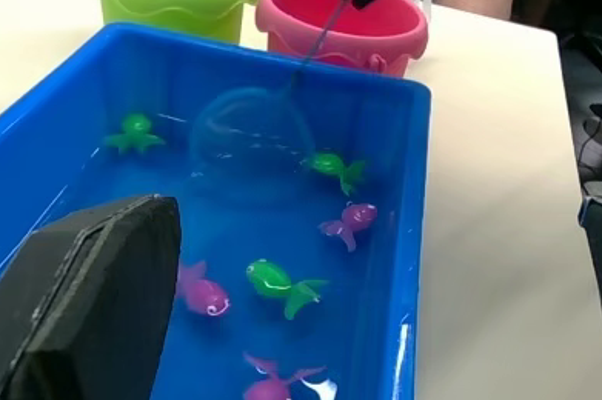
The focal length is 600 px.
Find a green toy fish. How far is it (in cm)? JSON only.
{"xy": [325, 162], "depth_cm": 35.2}
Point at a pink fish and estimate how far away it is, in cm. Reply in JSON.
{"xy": [267, 399], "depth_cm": 22.7}
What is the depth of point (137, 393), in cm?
7.6
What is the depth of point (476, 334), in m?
0.298
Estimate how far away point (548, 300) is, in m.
0.329
